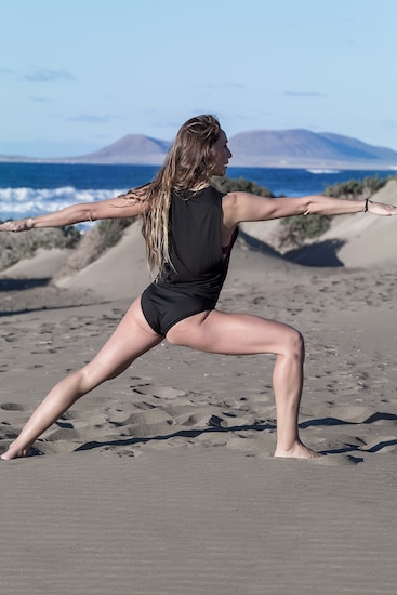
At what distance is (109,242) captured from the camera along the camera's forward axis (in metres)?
22.2

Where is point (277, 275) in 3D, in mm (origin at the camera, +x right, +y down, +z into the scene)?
(1407, -395, 18611)

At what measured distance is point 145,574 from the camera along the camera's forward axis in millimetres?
4263

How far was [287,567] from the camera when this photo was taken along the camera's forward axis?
4.33 m

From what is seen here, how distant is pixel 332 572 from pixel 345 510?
2.55 ft

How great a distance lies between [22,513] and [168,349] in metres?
5.83

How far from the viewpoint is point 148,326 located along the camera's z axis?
5.50m

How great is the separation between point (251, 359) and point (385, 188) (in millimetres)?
18312

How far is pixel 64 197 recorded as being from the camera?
64.8 meters

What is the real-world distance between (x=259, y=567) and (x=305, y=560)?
0.21m

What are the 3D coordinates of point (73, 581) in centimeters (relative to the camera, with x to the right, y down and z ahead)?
(-50, 114, 420)

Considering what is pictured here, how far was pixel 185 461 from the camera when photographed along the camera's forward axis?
5.88 metres

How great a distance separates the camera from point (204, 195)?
17.5 ft

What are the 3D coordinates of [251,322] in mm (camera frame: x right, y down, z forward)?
(277, 133, 5470)

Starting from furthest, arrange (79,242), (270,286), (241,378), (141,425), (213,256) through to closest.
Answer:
1. (79,242)
2. (270,286)
3. (241,378)
4. (141,425)
5. (213,256)

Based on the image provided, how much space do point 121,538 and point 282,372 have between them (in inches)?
52.1

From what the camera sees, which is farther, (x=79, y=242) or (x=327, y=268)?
(x=79, y=242)

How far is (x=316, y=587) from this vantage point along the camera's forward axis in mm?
4136

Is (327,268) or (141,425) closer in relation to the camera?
(141,425)

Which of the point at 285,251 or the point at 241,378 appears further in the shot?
the point at 285,251

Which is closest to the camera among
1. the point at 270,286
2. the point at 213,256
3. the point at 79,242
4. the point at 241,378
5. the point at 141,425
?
the point at 213,256

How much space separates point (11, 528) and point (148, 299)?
1389 millimetres

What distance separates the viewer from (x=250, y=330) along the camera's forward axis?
5439 millimetres
